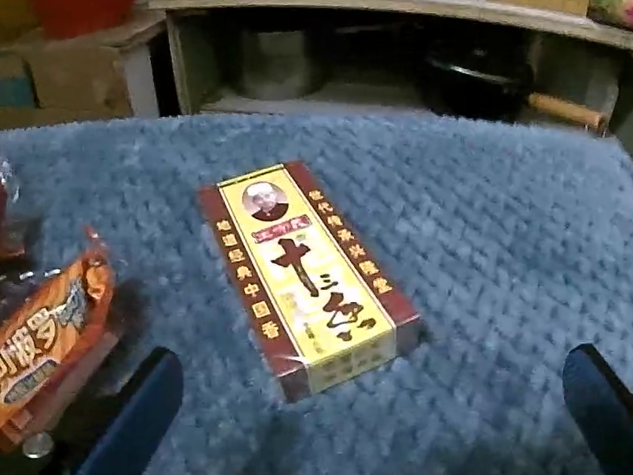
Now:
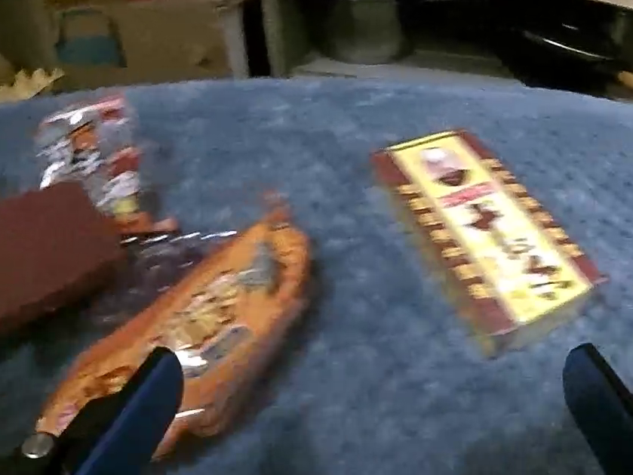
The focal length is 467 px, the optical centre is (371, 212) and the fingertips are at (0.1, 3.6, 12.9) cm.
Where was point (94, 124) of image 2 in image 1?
out of view
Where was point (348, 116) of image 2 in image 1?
[198, 153]
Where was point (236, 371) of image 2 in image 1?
[42, 402]
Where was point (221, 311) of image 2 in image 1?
[36, 344]
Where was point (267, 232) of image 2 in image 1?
[83, 269]
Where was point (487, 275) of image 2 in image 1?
[279, 313]
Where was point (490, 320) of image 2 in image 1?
[275, 361]
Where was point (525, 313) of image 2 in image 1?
[314, 353]
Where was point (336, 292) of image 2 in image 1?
[149, 329]
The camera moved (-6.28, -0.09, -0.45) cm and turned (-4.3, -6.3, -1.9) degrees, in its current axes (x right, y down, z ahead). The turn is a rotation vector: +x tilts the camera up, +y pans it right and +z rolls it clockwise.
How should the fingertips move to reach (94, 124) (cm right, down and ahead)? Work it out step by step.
Same point in image 1: out of view, so can't triangulate
Depth by eye: about 23.3 cm
Right of the camera: about -16.1 cm
Down from the camera: about -5.1 cm
From the fingertips = (right, down, depth) - fingertips = (-16.1, -5.1, 23.3) - (0.1, 3.6, 12.9) = (-16.2, -8.7, 10.4) cm
Would closing now pinch that exact spot? no
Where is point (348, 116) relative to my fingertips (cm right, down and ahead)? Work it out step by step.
Same point in image 1: (198, 153)
Lens distortion: too large to triangulate
Depth by eye: about 29.6 cm
Right of the camera = (x - centre x) * depth / focal length = (348 - 371) * 29.6 / 467 = -1.5 cm
Down from the camera = (y - centre y) * depth / focal length = (116 - 212) * 29.6 / 467 = -6.1 cm
From the fingertips = (right, down, depth) - fingertips = (-1.5, -6.1, 29.6) - (0.1, 3.6, 12.9) = (-1.6, -9.7, 16.7) cm
Would closing now pinch that exact spot? no
